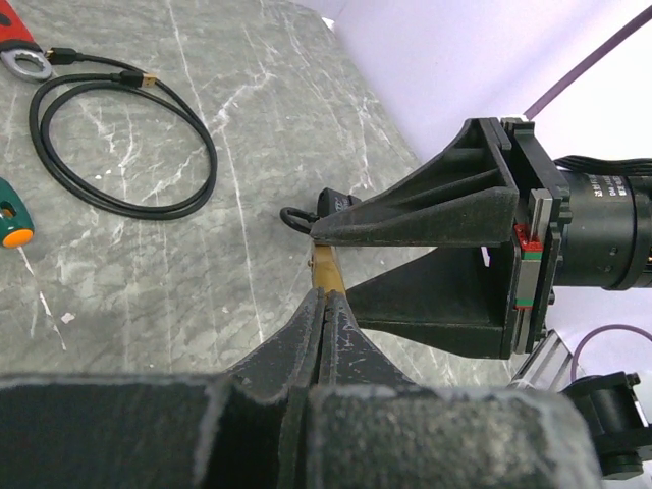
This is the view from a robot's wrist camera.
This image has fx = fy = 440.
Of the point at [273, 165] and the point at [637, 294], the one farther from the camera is the point at [637, 294].
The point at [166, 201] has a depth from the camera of 38.2 centimetres.
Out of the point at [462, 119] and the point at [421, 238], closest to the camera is the point at [421, 238].
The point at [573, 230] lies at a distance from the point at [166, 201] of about 31.5 centimetres.
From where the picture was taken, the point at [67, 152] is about 35.0 centimetres away.
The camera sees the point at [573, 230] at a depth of 18.3 centimetres.
